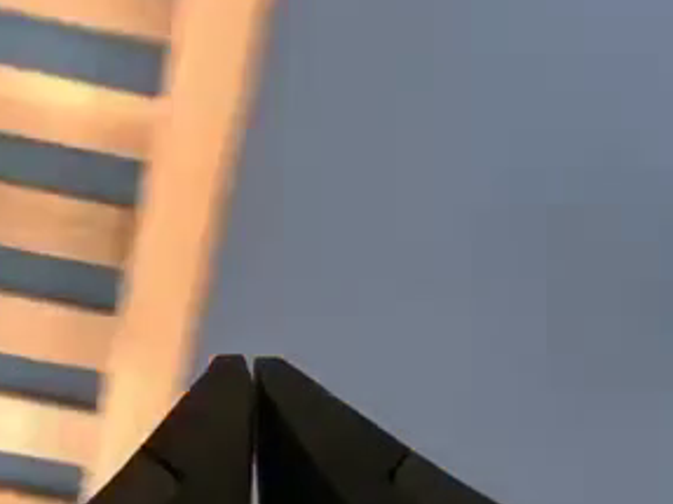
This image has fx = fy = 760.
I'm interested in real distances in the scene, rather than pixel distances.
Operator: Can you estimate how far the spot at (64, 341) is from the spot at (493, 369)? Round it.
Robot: Roughly 11cm.
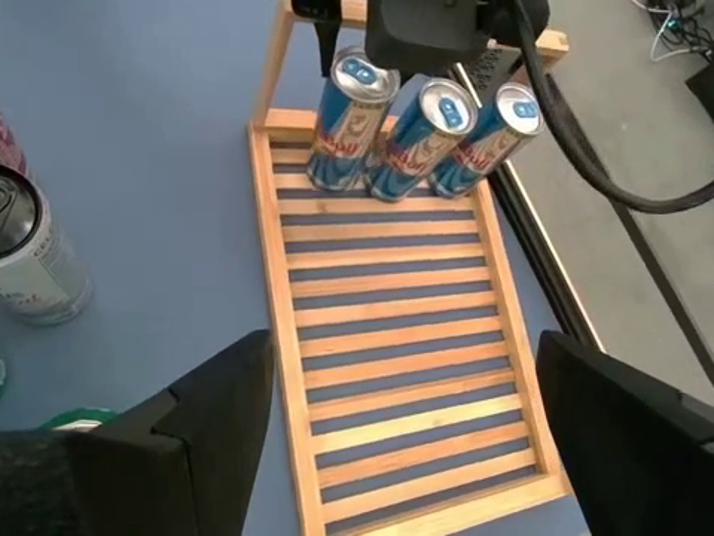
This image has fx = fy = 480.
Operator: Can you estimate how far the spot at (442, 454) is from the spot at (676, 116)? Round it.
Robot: Roughly 228cm.
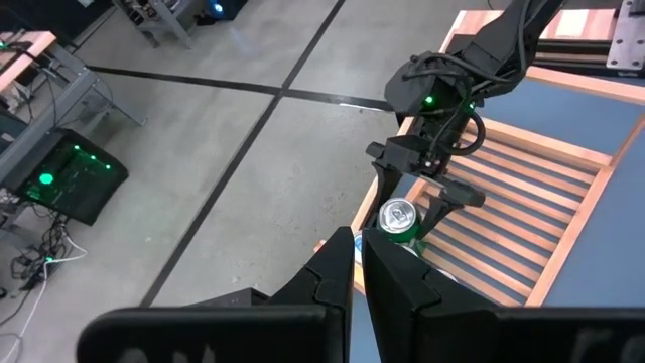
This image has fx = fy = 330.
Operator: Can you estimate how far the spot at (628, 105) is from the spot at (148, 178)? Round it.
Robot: Roughly 264cm.
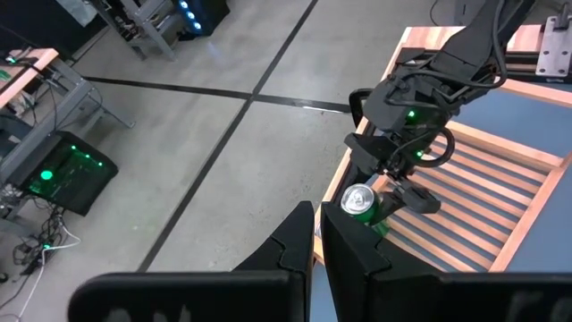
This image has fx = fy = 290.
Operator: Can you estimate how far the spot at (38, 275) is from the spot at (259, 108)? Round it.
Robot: Roughly 213cm.
